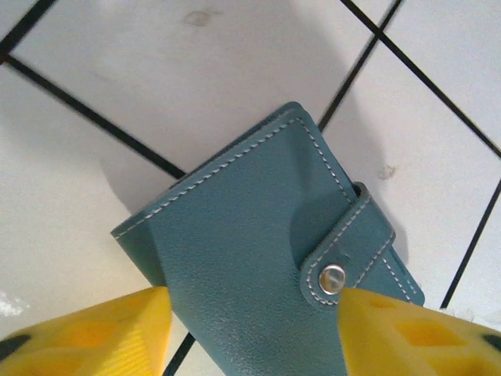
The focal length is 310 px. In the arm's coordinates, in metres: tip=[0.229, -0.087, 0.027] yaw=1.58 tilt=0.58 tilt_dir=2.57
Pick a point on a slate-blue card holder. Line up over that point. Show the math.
Slate-blue card holder: pixel (250, 211)
Spot straight below the gripper: (244, 293)
Offset right in the picture: about 0.002 m
Offset up in the picture: about 0.027 m
Picture right, in the arm's axes = (cos(yaw), sin(yaw)) = (cos(1.58), sin(1.58)) = (-0.009, 1.000)
Picture up, in the arm's axes = (-sin(yaw), cos(yaw)) = (-1.000, -0.009)
Move = offset right * picture right + offset up * picture up = 0.002 * (-0.009, 1.000) + 0.027 * (-1.000, -0.009) = (-0.027, 0.002) m
Target = tip + move = (0.229, -0.087) + (-0.027, 0.002) = (0.202, -0.085) m
Length of the move = sqrt((-0.027)^2 + 0.002^2) = 0.027 m
Lined up before moving (within 0.02 m)? 0.027 >= 0.02, so no
